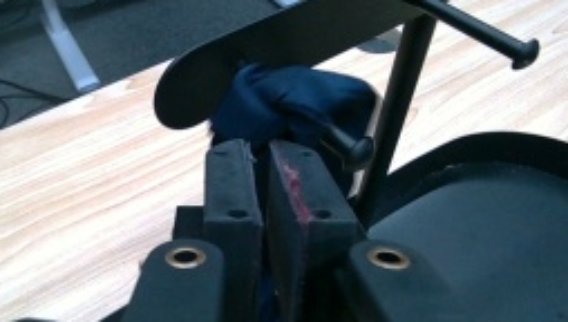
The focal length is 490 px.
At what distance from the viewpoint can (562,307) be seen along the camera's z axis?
0.29 metres

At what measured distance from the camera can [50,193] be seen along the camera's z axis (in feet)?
1.07

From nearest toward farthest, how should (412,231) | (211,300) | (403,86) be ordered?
(211,300) < (403,86) < (412,231)

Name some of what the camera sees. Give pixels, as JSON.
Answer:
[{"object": "endmost peg", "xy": [345, 148]}]

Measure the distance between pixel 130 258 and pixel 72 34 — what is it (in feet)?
4.79

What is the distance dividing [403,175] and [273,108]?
0.23 meters

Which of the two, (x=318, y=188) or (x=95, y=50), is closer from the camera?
(x=318, y=188)

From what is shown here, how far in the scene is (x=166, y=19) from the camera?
1.61 m

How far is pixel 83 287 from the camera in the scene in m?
0.28

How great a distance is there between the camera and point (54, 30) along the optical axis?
1469mm

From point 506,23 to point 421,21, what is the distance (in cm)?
33.5

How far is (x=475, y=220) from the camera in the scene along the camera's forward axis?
32.8cm

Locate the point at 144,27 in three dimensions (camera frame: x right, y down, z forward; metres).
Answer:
(-0.469, -0.447, 1.572)

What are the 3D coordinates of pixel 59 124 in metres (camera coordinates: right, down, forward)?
(-0.183, -0.030, 0.374)

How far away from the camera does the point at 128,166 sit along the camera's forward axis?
348mm

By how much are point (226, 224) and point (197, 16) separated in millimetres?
1657

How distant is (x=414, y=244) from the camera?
0.31m

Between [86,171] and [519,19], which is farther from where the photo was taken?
[519,19]
